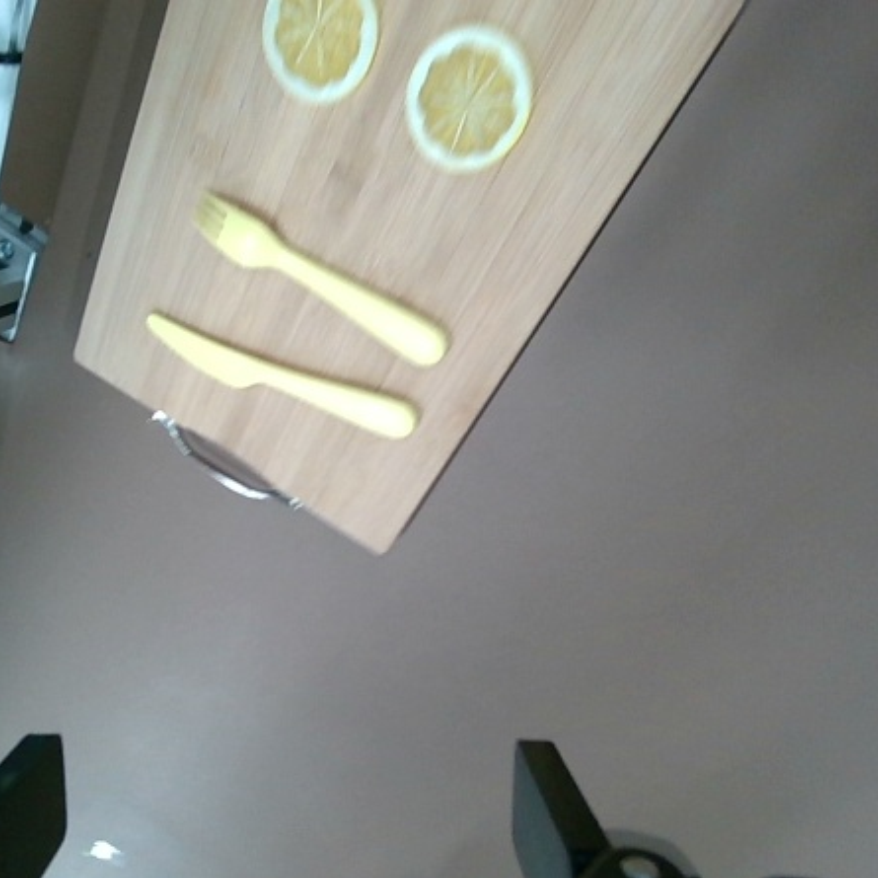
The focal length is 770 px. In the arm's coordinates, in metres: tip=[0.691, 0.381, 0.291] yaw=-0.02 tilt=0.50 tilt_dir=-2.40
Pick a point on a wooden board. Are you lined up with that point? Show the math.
Wooden board: pixel (421, 219)
Going straight down, the gripper lands at: (520, 362)
Offset right in the image ≈ -0.055 m
Offset up in the image ≈ 0.072 m
Image right, in the arm's axes = (cos(yaw), sin(yaw)) = (cos(-0.02), sin(-0.02)) = (1.000, -0.020)
Image up, in the arm's axes = (-sin(yaw), cos(yaw)) = (0.020, 1.000)
Move = offset right × image right + offset up × image up = -0.055 × (1.000, -0.020) + 0.072 × (0.020, 1.000) = (-0.054, 0.073) m
Target = tip + move = (0.691, 0.381) + (-0.054, 0.073) = (0.637, 0.454) m
Length of the move = √((-0.054)² + 0.073²) = 0.091 m
Lined up (within 0.02 m)? 0.091 ≥ 0.02, so no
